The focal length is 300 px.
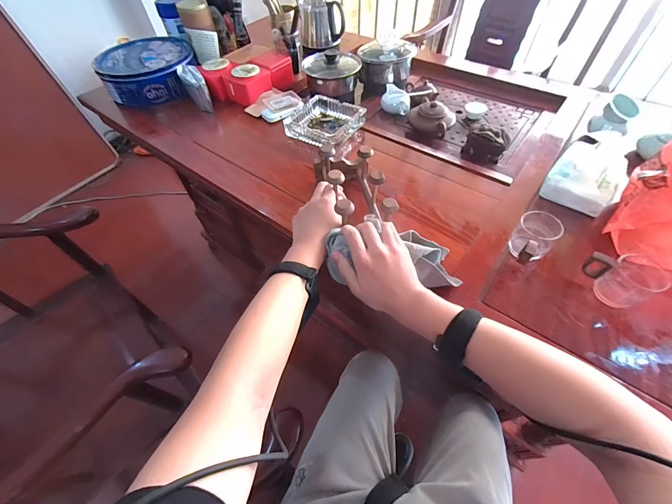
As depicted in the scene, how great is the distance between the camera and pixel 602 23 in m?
1.368

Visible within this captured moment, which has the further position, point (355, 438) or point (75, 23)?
point (75, 23)

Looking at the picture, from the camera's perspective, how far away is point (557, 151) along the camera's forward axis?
0.646 metres

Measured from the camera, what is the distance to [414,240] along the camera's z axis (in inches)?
18.70

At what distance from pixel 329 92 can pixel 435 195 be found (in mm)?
443

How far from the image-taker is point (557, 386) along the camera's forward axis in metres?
0.280

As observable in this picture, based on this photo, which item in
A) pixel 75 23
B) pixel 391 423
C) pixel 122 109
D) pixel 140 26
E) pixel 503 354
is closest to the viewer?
pixel 503 354

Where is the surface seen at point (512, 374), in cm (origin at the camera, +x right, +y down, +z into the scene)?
(17.9, 12.5, 30.8)

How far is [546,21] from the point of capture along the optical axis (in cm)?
151.1

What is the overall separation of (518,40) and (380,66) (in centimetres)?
84.6

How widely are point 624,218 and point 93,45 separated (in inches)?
79.95

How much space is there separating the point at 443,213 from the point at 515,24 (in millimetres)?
1180

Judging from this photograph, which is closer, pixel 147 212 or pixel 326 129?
pixel 326 129

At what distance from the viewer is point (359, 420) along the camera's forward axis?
57.2cm

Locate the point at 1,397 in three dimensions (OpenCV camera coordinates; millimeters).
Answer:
(-808, 350, 730)

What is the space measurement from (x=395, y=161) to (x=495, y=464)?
24.49 inches

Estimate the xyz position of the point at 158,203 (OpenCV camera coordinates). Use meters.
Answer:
(-1.067, -0.293, 1.818)

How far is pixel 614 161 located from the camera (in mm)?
533

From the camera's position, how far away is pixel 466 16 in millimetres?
1635

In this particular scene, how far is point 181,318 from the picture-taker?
1.286 meters

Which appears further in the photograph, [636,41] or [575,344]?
[636,41]

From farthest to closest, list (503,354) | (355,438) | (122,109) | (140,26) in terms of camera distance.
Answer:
(140,26) → (122,109) → (355,438) → (503,354)

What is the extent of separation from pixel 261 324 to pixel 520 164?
2.102ft
